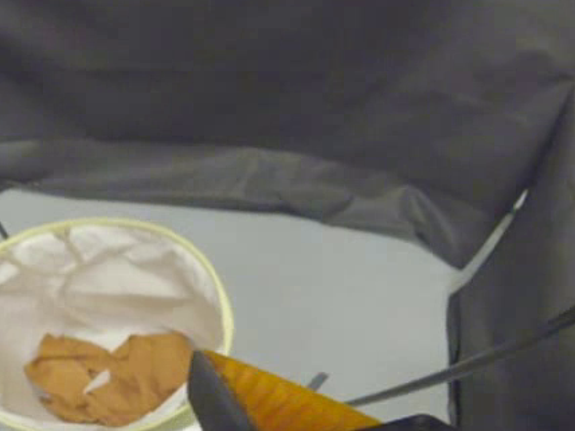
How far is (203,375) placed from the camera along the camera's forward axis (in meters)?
0.141

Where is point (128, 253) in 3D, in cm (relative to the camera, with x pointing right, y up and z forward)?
(-24.5, -6.7, 62.5)

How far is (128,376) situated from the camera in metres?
0.711

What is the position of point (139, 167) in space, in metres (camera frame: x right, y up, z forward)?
(-0.419, 0.159, 1.158)

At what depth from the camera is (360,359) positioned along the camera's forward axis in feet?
2.977

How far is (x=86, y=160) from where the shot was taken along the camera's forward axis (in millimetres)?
1127

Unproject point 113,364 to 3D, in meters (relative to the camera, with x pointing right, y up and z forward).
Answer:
(-0.312, -0.330, 0.723)

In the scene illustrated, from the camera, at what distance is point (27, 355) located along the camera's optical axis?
0.650m

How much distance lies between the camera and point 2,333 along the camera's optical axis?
1.875ft

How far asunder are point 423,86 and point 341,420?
3.218 feet

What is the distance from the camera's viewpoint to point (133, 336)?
0.769 m

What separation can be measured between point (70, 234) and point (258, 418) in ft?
1.776

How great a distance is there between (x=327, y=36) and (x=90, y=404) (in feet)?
3.115

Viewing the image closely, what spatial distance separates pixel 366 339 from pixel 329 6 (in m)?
0.789

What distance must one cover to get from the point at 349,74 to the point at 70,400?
3.152ft

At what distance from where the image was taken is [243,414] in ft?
0.355

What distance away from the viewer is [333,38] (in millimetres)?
854

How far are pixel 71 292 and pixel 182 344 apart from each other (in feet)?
0.796
